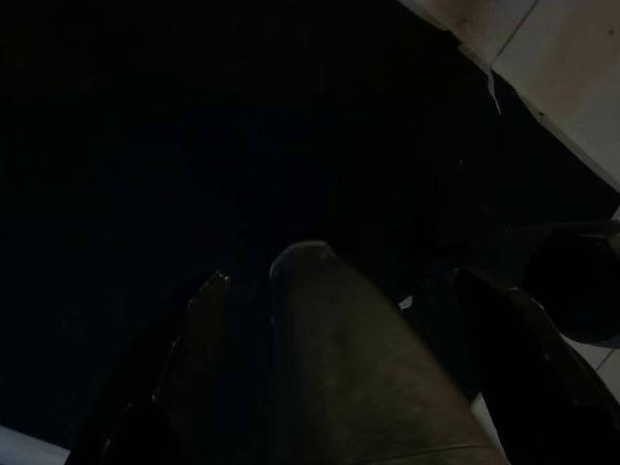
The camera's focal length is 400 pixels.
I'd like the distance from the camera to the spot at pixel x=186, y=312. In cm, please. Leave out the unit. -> 8.1
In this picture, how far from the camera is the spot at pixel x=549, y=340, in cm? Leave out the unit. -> 7.4
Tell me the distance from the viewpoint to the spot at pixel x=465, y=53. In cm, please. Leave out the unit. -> 55.6
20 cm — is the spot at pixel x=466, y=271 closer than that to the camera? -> yes
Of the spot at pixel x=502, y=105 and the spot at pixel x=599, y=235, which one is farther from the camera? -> spot at pixel x=502, y=105
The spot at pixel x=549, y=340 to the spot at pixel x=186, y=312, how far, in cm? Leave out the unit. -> 7.1
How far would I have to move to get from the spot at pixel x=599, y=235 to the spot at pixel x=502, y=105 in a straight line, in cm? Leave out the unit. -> 39.1
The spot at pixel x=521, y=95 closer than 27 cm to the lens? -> no
